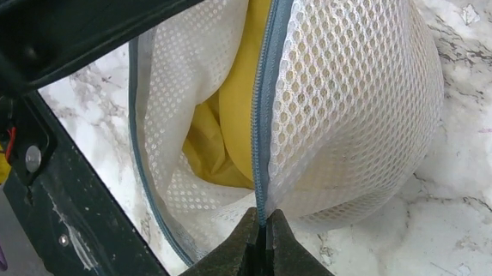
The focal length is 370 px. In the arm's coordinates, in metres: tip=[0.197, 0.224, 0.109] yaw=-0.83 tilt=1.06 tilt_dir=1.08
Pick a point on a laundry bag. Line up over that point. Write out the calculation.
Laundry bag: pixel (353, 89)
Going straight down, the gripper lands at: (347, 209)
Gap right in the image ≈ 0.039 m
Gap up in the image ≈ 0.044 m
Image right, in the arm's axes = (cos(yaw), sin(yaw)) = (cos(-0.83), sin(-0.83)) = (0.675, -0.738)
Image up, in the arm's axes = (-sin(yaw), cos(yaw)) = (0.738, 0.675)
Move = gap right × image right + gap up × image up = 0.039 × (0.675, -0.738) + 0.044 × (0.738, 0.675) = (0.059, 0.001) m
Goal = tip + move = (0.197, 0.224) + (0.059, 0.001) = (0.256, 0.225) m
Length of the move = √(0.059² + 0.001²) = 0.059 m
Lined up before the move (within 0.02 m)? 0.059 ≥ 0.02, so no
